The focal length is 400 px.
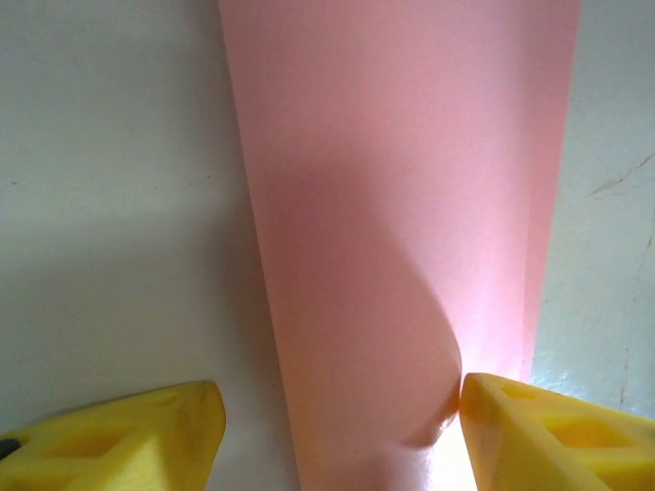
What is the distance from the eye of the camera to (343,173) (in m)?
0.084

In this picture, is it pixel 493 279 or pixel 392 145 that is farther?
pixel 493 279

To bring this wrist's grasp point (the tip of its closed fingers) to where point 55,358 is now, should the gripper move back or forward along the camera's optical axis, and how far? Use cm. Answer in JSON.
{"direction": "back", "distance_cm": 1.8}

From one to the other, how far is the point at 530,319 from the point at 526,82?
0.074 m

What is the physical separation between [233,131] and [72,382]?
0.058m

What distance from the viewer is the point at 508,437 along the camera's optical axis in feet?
0.230

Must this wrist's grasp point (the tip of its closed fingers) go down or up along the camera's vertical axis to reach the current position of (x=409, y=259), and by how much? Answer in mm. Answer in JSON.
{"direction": "up", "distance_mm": 31}

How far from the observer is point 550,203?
0.383ft

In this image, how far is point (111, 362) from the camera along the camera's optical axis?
0.080 m

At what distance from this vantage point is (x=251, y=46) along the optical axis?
0.231 feet

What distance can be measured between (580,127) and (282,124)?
3.46 inches

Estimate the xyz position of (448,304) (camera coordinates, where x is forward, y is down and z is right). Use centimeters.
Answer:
(10.7, 1.6, 3.2)

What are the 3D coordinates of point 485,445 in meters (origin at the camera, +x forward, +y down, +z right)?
(0.080, 0.040, 0.032)

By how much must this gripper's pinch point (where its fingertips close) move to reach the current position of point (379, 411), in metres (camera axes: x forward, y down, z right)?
(0.007, 0.007, 0.011)

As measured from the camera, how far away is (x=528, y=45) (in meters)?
0.094

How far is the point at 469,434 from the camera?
89 millimetres

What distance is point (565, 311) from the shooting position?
138 millimetres

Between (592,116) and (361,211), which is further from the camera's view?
(592,116)

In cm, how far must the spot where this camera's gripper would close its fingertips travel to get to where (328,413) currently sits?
1.0

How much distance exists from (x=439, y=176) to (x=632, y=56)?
2.86 inches

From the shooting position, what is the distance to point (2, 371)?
7.2 cm

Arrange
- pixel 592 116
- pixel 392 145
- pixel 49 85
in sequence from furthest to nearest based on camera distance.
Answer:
pixel 592 116 → pixel 392 145 → pixel 49 85

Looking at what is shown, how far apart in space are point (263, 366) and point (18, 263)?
0.053m

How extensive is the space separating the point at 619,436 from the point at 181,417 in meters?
0.076

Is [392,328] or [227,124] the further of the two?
[392,328]

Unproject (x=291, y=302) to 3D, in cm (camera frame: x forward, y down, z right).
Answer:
(8.9, 1.3, -0.8)

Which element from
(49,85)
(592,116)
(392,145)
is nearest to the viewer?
(49,85)
